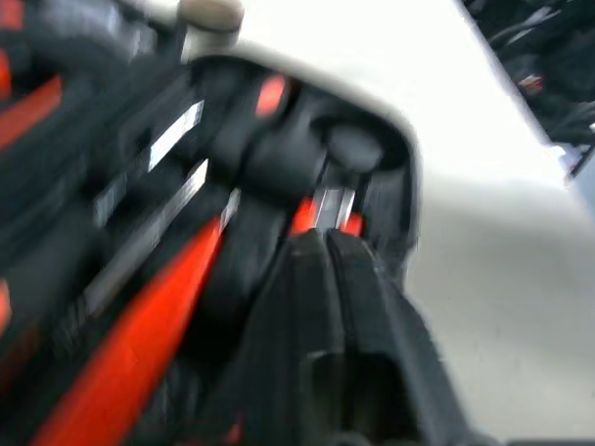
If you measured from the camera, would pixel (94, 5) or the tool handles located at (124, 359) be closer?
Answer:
The tool handles located at (124, 359)
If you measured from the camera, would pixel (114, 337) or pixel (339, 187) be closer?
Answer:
Pixel (114, 337)
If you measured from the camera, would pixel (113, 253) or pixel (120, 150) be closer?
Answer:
Pixel (113, 253)
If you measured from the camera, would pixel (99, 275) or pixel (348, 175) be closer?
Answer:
Pixel (99, 275)
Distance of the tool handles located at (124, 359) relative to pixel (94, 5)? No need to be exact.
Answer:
Around 20 centimeters
